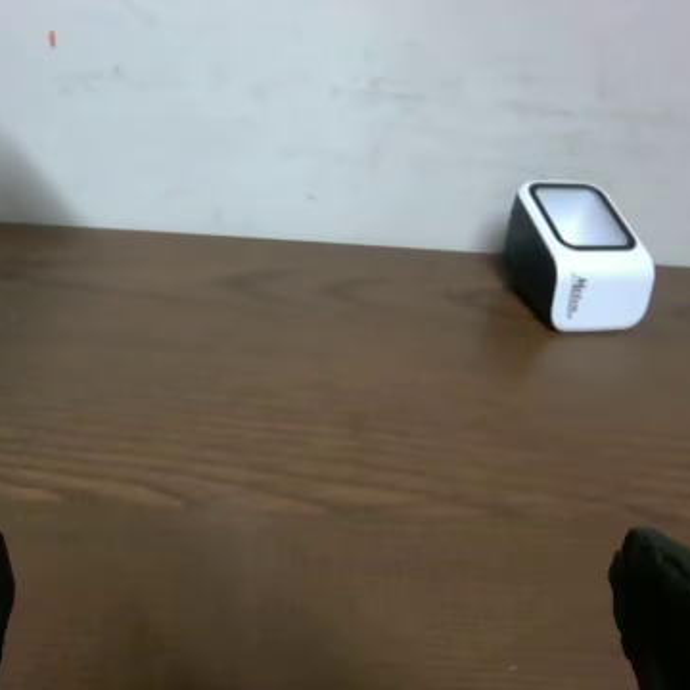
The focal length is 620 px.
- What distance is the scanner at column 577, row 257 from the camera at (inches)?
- 18.7 inches
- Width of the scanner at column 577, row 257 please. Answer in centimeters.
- 12.2 centimeters
